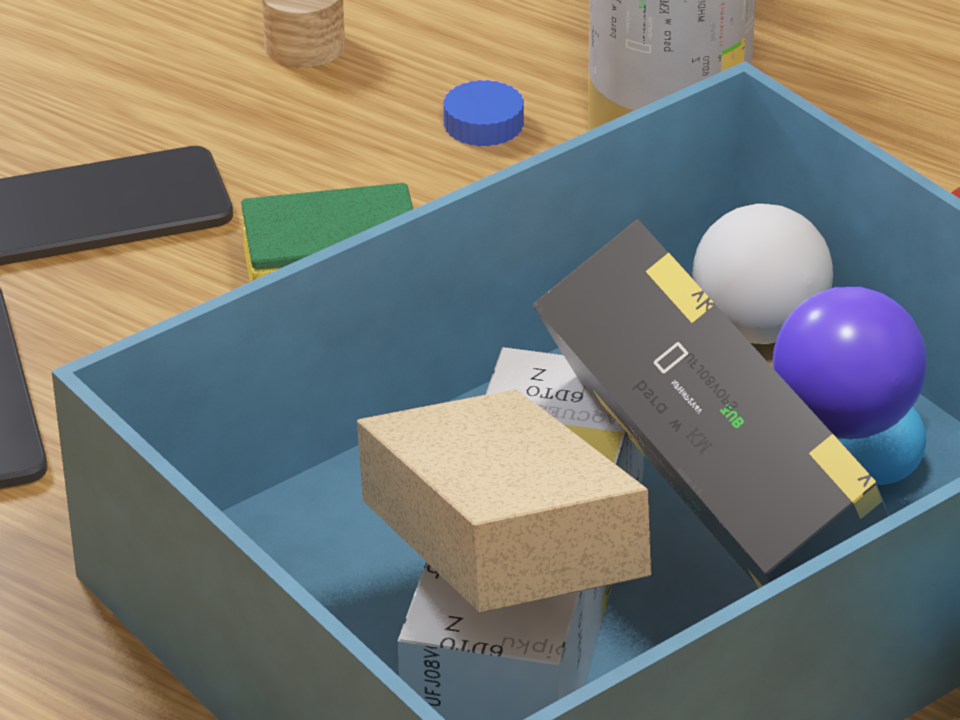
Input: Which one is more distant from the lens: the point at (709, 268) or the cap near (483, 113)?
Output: cap near (483, 113)
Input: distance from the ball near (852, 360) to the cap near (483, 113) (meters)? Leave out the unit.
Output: 0.42
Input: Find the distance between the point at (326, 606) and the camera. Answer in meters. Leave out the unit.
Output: 1.38
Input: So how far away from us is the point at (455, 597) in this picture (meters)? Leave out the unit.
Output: 1.29
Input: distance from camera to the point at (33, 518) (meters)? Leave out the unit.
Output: 1.43
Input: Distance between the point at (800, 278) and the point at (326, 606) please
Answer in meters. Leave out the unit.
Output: 0.27
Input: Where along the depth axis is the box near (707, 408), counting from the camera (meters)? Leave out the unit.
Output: 1.29
